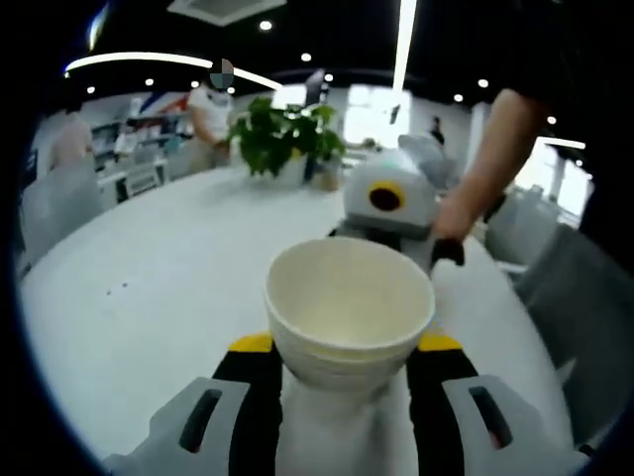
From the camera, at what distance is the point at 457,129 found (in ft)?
14.60

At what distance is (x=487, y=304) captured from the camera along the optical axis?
0.24 m

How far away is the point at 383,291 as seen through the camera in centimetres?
10.7

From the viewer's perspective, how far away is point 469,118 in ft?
13.84

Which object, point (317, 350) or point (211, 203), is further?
point (211, 203)

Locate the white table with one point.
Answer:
(149, 278)

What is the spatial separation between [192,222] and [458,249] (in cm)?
48.6

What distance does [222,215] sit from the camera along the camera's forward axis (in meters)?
0.42

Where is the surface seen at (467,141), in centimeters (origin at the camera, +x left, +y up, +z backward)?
(-349.3, 281.3, -451.0)

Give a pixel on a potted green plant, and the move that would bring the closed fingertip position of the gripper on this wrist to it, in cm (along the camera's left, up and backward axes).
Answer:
(287,134), offset (13.9, 35.1, -38.6)

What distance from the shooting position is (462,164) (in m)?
4.79

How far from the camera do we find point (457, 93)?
3747 mm

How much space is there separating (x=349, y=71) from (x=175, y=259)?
17.422ft

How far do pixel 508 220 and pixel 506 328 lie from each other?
115.0 centimetres

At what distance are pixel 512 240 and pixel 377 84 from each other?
5.49 meters

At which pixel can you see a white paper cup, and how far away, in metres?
[347,297], 0.110 metres

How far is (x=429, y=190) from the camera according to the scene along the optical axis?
14.1cm

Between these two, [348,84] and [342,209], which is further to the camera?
[348,84]

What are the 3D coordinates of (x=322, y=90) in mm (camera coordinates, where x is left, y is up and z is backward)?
(163, 1460, -1622)

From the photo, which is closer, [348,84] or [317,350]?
[317,350]
